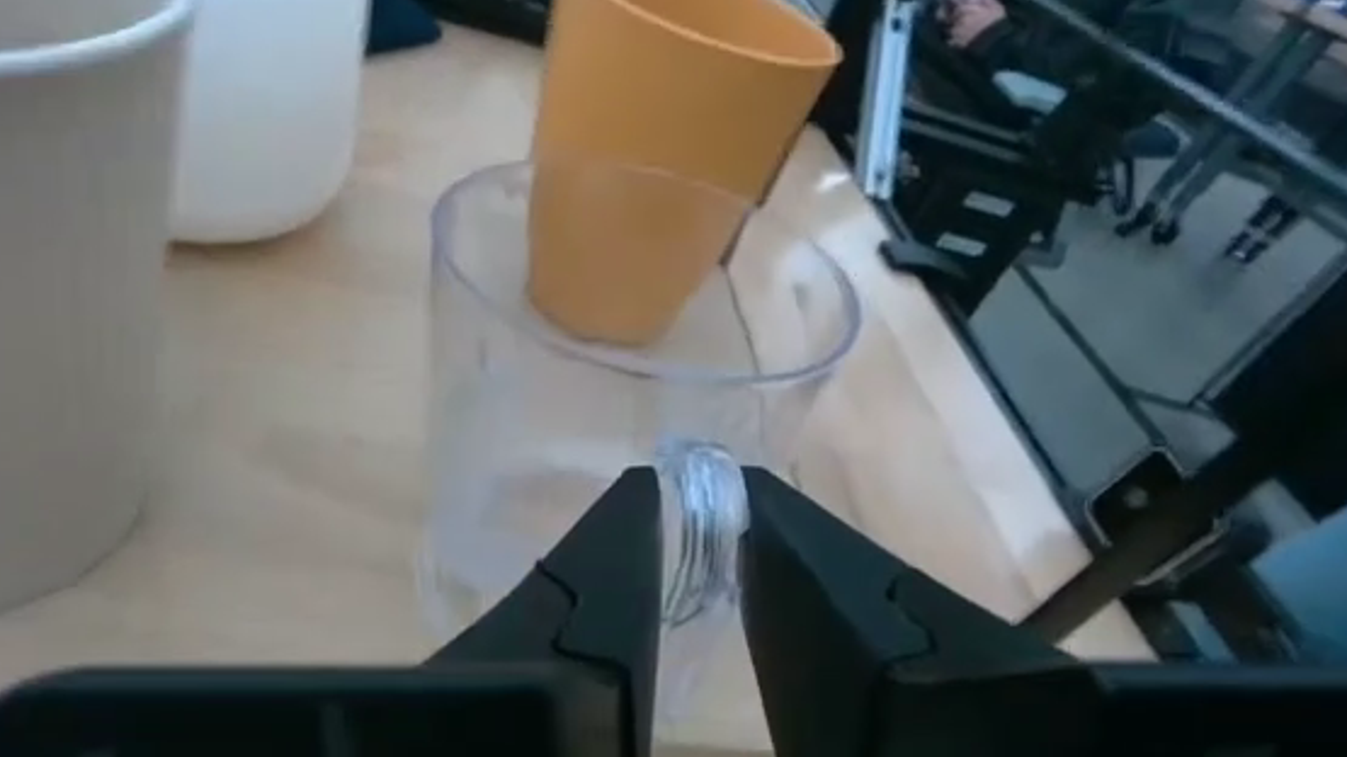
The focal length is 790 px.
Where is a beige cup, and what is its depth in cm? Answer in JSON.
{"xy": [688, 61], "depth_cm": 17.8}
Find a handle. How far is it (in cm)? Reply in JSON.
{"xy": [695, 462], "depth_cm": 10.4}
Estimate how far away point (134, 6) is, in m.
0.119
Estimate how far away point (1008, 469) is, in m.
0.348
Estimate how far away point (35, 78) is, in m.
0.086
